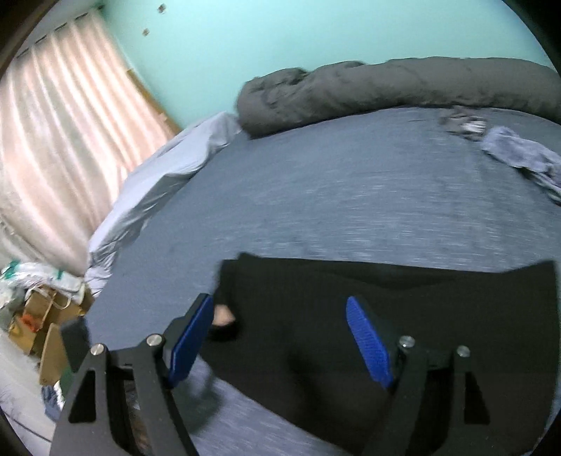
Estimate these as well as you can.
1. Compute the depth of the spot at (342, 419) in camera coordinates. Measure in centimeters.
13.8
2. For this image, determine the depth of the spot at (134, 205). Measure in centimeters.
70.7
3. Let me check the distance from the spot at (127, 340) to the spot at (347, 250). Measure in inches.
17.7
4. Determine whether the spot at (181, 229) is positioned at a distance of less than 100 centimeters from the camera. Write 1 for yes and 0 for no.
1
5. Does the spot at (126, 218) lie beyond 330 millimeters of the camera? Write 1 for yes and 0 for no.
1
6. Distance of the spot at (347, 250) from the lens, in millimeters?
279
